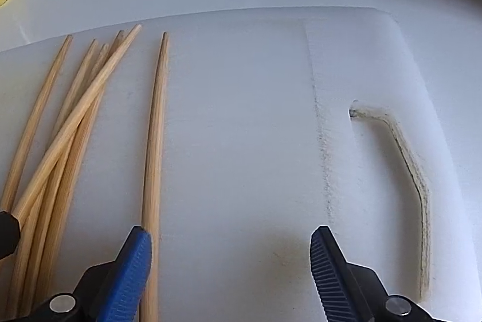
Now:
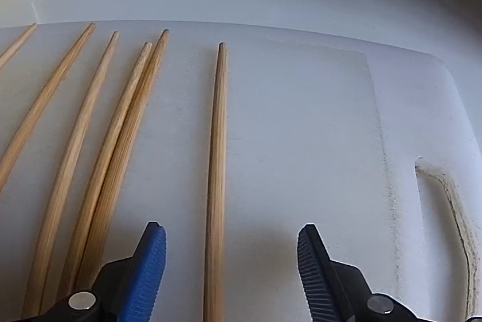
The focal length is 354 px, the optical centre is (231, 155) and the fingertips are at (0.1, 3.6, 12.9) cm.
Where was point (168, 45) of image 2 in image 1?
[133, 41]
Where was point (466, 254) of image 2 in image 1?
[417, 188]
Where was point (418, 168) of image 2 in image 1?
[356, 111]
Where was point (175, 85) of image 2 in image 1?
[128, 73]
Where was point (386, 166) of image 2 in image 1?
[317, 112]
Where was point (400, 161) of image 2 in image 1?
[332, 106]
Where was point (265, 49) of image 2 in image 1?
[209, 30]
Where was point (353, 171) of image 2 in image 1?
[286, 122]
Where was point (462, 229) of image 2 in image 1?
[410, 164]
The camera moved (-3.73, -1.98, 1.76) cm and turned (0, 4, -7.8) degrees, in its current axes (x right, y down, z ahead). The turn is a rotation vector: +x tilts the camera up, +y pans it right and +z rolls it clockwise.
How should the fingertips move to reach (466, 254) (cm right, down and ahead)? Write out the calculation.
In image 1: (417, 188)
Lens distortion: too large to triangulate
Estimated depth ≈ 12.8 cm
Right of the camera ≈ 10.5 cm
Down from the camera ≈ 4.4 cm
Offset = (right, down, depth) - fingertips = (10.5, 4.4, 12.8) - (0.1, 3.6, 12.9) = (10.4, 0.8, -0.1) cm
Would closing now pinch that exact spot? no
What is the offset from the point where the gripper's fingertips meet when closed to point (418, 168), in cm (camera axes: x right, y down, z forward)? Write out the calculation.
In image 1: (356, 111)
Lens distortion: too large to triangulate
Estimated depth ≈ 15.0 cm
Right of the camera ≈ 8.8 cm
Down from the camera ≈ 0.6 cm
Offset = (right, down, depth) - fingertips = (8.8, 0.6, 15.0) - (0.1, 3.6, 12.9) = (8.7, -3.0, 2.1) cm
Would closing now pinch that exact spot? no
